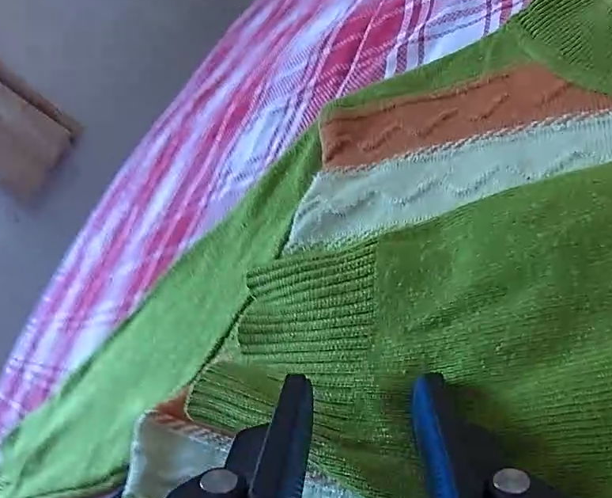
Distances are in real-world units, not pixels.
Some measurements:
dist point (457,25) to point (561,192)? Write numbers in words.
six inches
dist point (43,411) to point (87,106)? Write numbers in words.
fifty-six inches
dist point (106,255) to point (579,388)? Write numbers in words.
nineteen inches
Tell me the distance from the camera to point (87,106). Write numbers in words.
fifty-nine inches
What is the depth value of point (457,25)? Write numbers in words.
nine inches
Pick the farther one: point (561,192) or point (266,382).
point (266,382)
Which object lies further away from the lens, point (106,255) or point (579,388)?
point (106,255)
